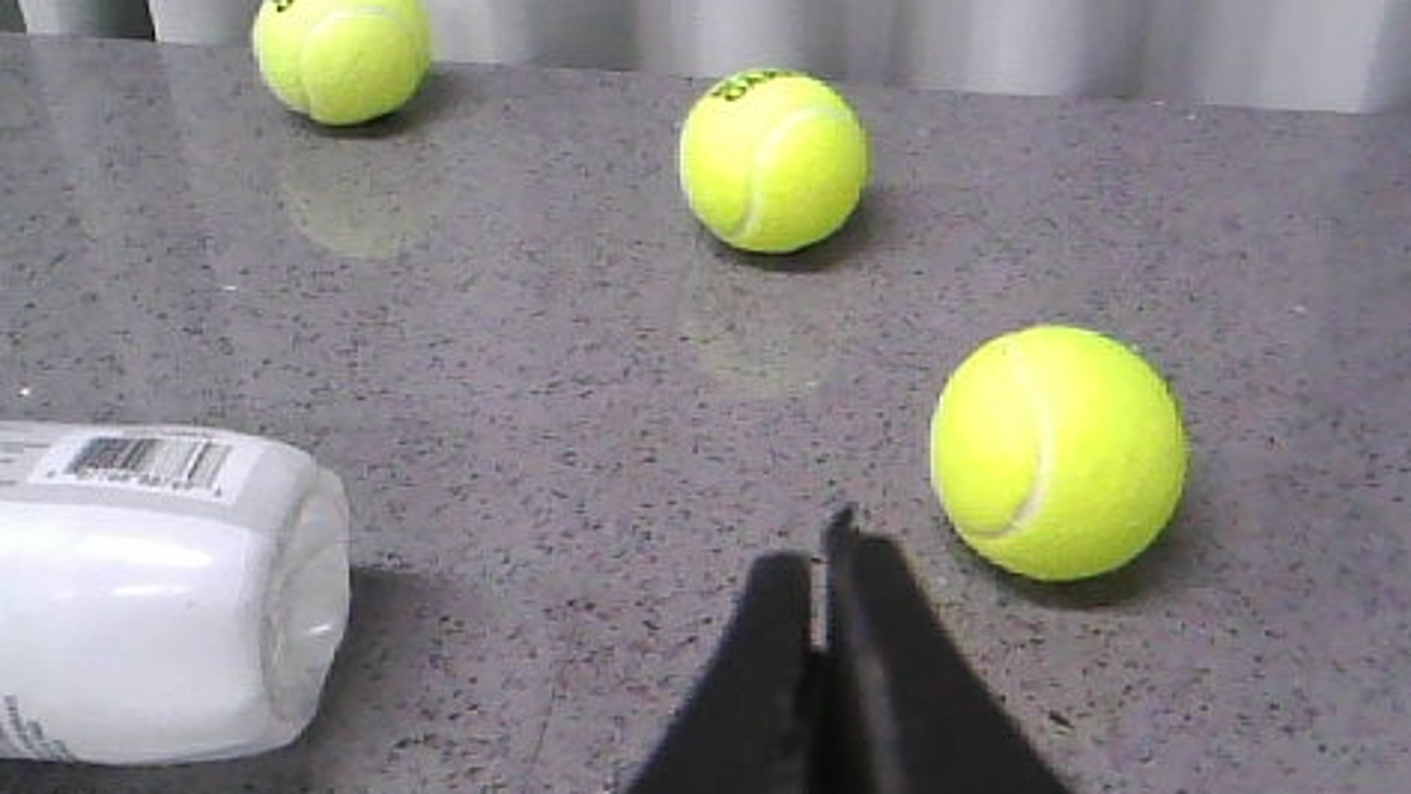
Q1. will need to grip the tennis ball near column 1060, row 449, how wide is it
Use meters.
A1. About 0.065m.

